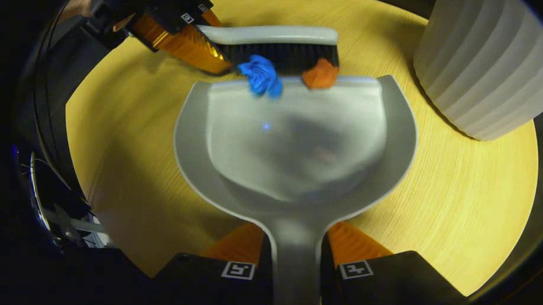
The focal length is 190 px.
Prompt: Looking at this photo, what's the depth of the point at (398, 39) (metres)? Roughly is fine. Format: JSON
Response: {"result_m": 0.19}

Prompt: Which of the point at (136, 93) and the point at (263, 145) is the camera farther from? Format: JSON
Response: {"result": "point at (136, 93)"}

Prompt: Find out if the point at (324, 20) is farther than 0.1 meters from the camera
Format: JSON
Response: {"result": true}

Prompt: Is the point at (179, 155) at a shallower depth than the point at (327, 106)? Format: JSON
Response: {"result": true}

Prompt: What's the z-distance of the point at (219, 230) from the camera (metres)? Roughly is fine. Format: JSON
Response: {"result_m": 0.15}

